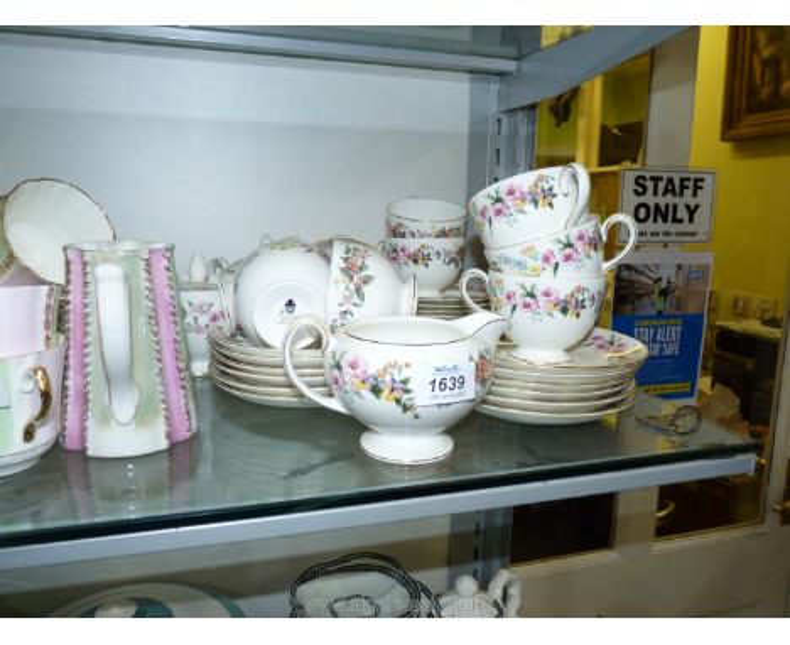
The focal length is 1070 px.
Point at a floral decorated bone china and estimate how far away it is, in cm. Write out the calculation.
Position in the image: (404, 379)
Endpoints: (294, 382), (490, 375)
Apparent size = √((490 − 294)² + (382 − 375)²) = 196 px
Real size ≈ 14.3 cm
Depth = focal length × real size ÷ apparent size = 1070 × 14.3 ÷ 196 = 78.1 cm
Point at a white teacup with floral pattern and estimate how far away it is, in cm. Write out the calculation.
Position in the image: (564, 250)
Endpoints: (490, 265), (635, 237)
Apparent size = √((635 − 490)² + (265 − 237)²) = 148 px
Real size ≈ 12.1 cm
Depth = focal length × real size ÷ apparent size = 1070 × 12.1 ÷ 148 = 87.5 cm
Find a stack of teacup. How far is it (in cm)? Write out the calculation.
Position in the image: (544, 259)
Endpoints: (539, 169), (551, 363)
Apparent size = √((551 − 539)² + (363 − 169)²) = 194 px
Real size ≈ 15.9 cm
Depth = focal length × real size ÷ apparent size = 1070 × 15.9 ÷ 194 = 87.7 cm
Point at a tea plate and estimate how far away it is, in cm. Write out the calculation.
Position in the image: (551, 414)
Endpoints: (476, 411), (632, 404)
Apparent size = √((632 − 476)² + (411 − 404)²) = 156 px
Real size ≈ 12.4 cm
Depth = focal length × real size ÷ apparent size = 1070 × 12.4 ÷ 156 = 85.1 cm
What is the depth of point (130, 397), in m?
0.774
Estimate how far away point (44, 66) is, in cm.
98.1
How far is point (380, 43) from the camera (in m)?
0.947
